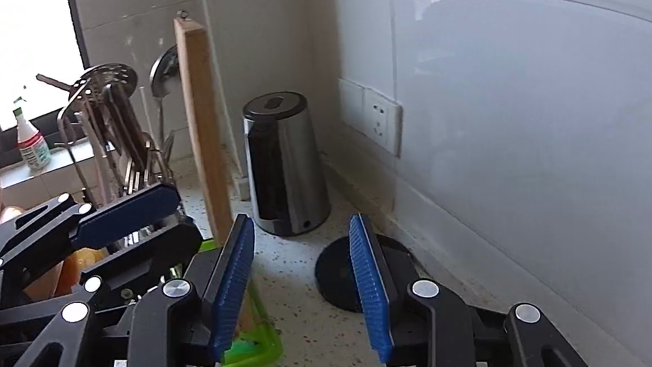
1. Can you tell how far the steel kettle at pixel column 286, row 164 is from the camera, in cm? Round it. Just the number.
58
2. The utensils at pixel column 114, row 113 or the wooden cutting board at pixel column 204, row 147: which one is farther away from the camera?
utensils
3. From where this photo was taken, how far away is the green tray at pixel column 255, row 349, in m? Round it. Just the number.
0.40
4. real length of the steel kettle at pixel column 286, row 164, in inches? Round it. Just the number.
10
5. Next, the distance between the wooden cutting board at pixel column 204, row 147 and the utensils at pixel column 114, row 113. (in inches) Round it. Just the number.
6
